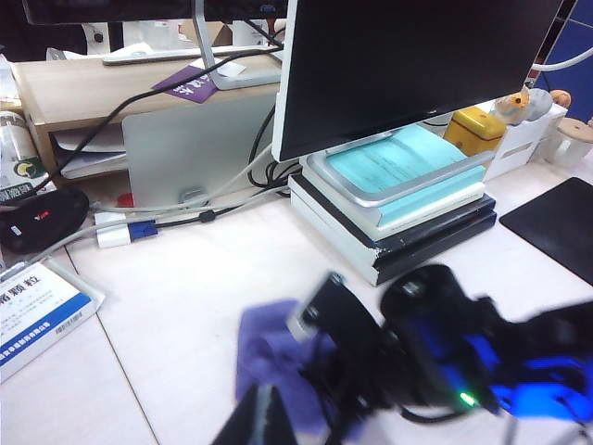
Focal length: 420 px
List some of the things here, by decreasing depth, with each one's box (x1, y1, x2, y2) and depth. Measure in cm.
1. black mouse pad: [499, 178, 593, 286], 77.1 cm
2. yellow box: [444, 107, 506, 156], 73.9 cm
3. cyan notebook: [327, 124, 486, 224], 69.2 cm
4. purple card: [152, 66, 218, 104], 66.3 cm
5. wooden desk shelf: [12, 56, 278, 171], 59.8 cm
6. plastic jar: [0, 111, 37, 162], 59.3 cm
7. black book: [290, 175, 497, 285], 57.4 cm
8. computer monitor: [272, 0, 561, 160], 45.3 cm

